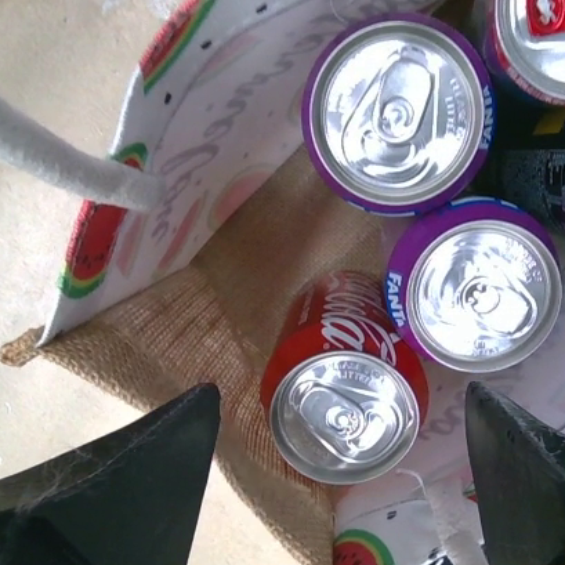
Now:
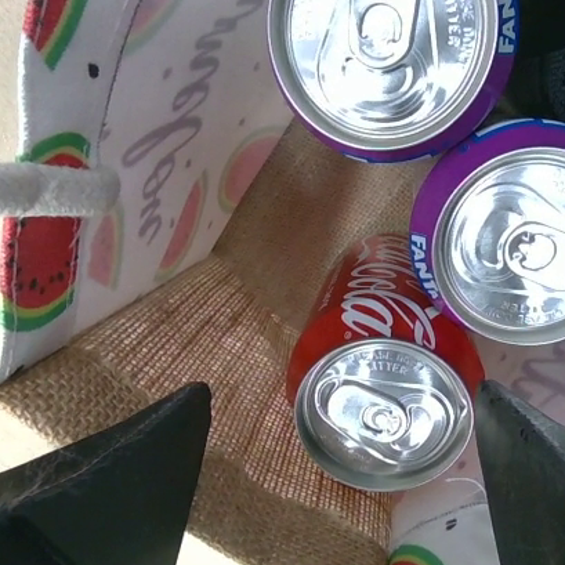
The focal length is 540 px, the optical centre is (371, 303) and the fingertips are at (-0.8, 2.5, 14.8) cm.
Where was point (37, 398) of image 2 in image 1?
[79, 352]
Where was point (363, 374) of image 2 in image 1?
[334, 380]
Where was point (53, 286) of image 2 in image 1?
[95, 264]
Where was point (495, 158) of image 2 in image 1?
[465, 223]
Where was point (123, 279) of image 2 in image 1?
[134, 271]
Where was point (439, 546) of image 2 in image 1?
[381, 531]
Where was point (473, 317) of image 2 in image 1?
[430, 344]
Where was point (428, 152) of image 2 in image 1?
[414, 210]
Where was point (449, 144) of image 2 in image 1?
[430, 207]
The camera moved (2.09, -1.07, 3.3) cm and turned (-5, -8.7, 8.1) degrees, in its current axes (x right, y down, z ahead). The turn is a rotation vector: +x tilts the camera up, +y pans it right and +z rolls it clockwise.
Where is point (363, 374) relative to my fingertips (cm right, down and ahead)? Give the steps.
Match in image 1: (334, 380)
Lens distortion: small
Without the rotation = (334, 380) rotated by (5, 8.7, -8.1) degrees = (424, 331)
Shift in x = 424 - 363 = 61 px
Pixels from centre = 424 - 371 = 53 px
Depth = (focal length × move right - pixels from centre × move ahead) / shift = (540 × 2.09 - 53 × 3.3) / 61 = (1128.6 - 174.9) / 61 = 953.7 / 61 = 15.6 cm
Right of the camera = (x - centre x) × depth / focal length = (363 - 371) × 15.6 / 540 = -0.2 cm
Down from the camera = (y - centre y) × depth / focal length = (374 - 303) × 15.6 / 540 = 2.1 cm
Offset = (right, down, depth) - fingertips = (-0.2, 2.1, 15.6) - (-0.8, 2.5, 14.8) = (0.6, -0.4, 0.8) cm
Between the fingers? maybe
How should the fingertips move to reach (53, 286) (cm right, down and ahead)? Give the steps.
Match in image 1: (95, 264)
Lens distortion: small
Without the rotation = (95, 264) rotated by (5, 8.7, -8.1) degrees = (184, 252)
Shift in x = 184 - 53 = 131 px
Pixels from centre = 184 - 371 = -187 px
Depth = (focal length × move right - pixels from centre × move ahead) / shift = (540 × 2.09 - (-187) × 3.3) / 131 = (1128.6 - (-617.1)) / 131 = 1745.7 / 131 = 13.3 cm
Right of the camera = (x - centre x) × depth / focal length = (53 - 371) × 13.3 / 540 = -7.8 cm
Down from the camera = (y - centre y) × depth / focal length = (286 - 303) × 13.3 / 540 = -0.4 cm
Offset = (right, down, depth) - fingertips = (-7.8, -0.4, 13.3) - (-0.8, 2.5, 14.8) = (-7.0, -2.9, -1.5) cm
Between the fingers? no
